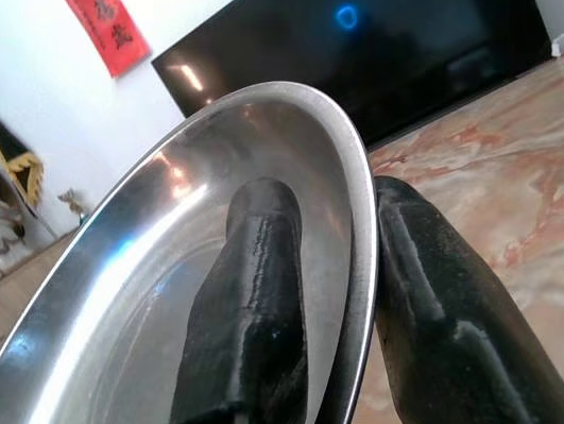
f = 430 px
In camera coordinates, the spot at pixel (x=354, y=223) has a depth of 79 millimetres.
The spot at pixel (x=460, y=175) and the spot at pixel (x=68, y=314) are 517 millimetres apart.
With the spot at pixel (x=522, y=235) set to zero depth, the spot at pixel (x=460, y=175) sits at 205 millimetres.
